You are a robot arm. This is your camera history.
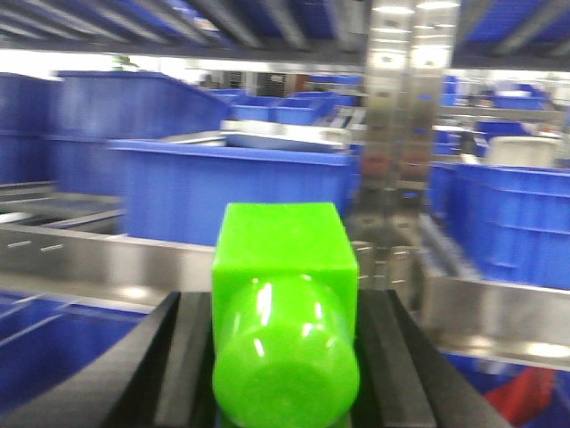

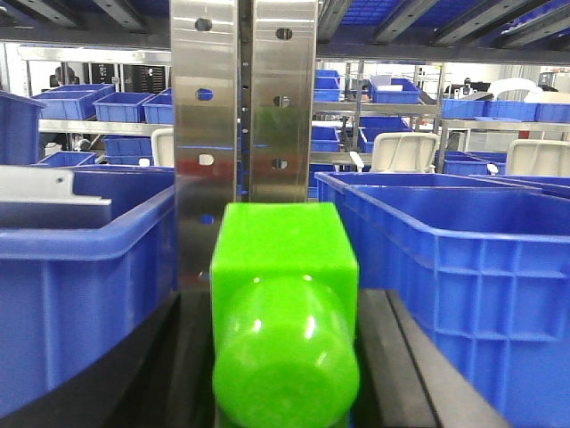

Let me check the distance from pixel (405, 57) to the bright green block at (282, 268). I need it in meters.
1.086
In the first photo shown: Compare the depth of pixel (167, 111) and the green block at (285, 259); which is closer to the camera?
green block at (285, 259)
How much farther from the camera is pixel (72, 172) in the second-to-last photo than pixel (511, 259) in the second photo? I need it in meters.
0.676
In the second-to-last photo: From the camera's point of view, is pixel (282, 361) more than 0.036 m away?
yes
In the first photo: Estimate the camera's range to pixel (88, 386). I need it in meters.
0.073
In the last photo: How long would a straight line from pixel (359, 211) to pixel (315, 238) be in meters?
0.477
